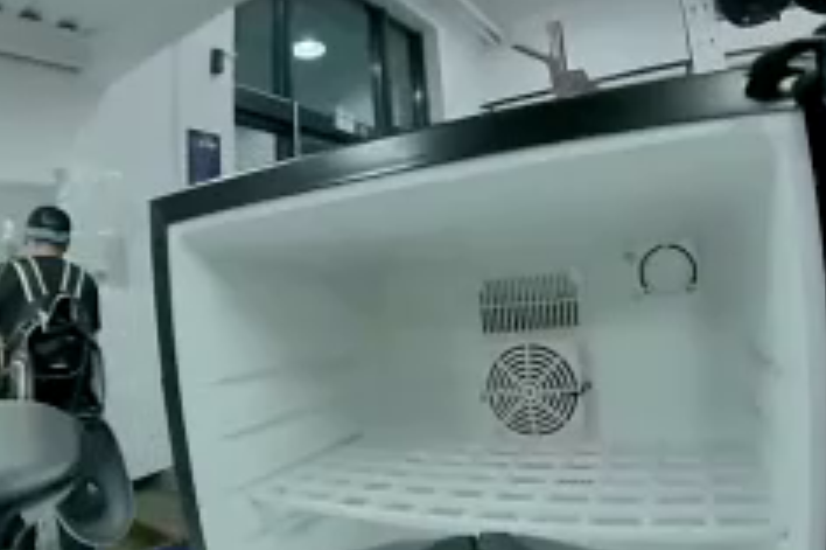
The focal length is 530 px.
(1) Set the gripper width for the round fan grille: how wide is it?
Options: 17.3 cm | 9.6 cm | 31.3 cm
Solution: 9.6 cm
